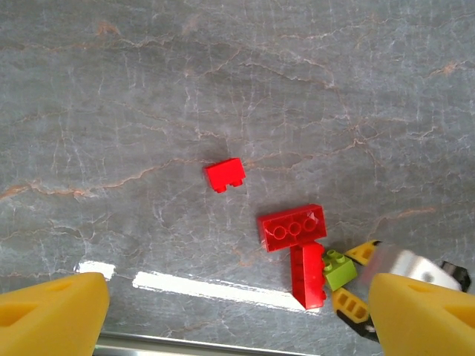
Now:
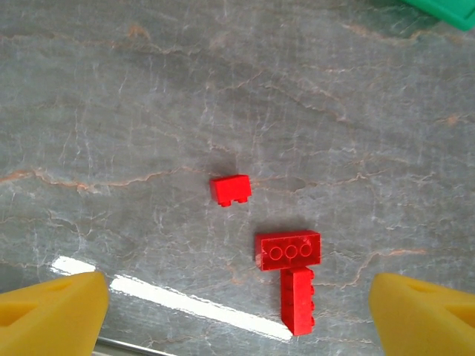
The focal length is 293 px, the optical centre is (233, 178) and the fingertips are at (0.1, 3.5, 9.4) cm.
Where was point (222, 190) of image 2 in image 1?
[215, 176]
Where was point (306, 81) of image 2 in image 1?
[287, 53]
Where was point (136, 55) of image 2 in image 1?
[109, 53]
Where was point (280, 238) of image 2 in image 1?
[282, 217]
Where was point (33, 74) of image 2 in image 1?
[11, 89]
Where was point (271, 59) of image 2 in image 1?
[248, 35]
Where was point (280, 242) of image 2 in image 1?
[283, 220]
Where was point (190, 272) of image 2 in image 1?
[197, 261]
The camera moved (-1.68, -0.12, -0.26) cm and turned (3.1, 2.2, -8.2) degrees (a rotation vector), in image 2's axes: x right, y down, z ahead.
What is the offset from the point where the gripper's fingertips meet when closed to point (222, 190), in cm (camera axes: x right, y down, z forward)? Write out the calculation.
Same point in image 1: (215, 176)
Lens distortion: small
Without the rotation = (215, 176) rotated by (-3.1, -2.2, 8.2) degrees = (203, 188)
Parallax in x = 203 - 222 = -19 px
Pixels from centre = 203 - 233 = -30 px
Depth = (focal length * move right - pixels from centre * move ahead) / parallax = (293 * (-1.68) - (-30) * (-0.26)) / (-19) = (-492.24 - 7.8) / (-19) = -500.04 / (-19) = 26.3 cm
Right of the camera = (x - centre x) * depth / focal length = (222 - 233) * 26.3 / 293 = -1.0 cm
Down from the camera = (y - centre y) * depth / focal length = (190 - 178) * 26.3 / 293 = 1.1 cm
From the fingertips = (right, down, depth) - fingertips = (-1.0, 1.1, 26.3) - (0.1, 3.5, 9.4) = (-1.1, -2.4, 16.9) cm
Would the fingertips close on that exact spot? no
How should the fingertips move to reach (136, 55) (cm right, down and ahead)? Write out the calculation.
Same point in image 1: (109, 53)
Lens distortion: small
Without the rotation = (109, 53) rotated by (-3.1, -2.2, 8.2) degrees = (117, 53)
Parallax in x = 117 - 136 = -19 px
Pixels from centre = 117 - 233 = -116 px
Depth = (focal length * move right - pixels from centre * move ahead) / parallax = (293 * (-1.68) - (-116) * (-0.26)) / (-19) = (-492.24 - 30.16) / (-19) = -522.4 / (-19) = 27.5 cm
Right of the camera: about -9.3 cm
Down from the camera: about -11.7 cm
From the fingertips = (right, down, depth) - fingertips = (-9.3, -11.7, 27.5) - (0.1, 3.5, 9.4) = (-9.4, -15.2, 18.1) cm
Would the fingertips close on that exact spot? no
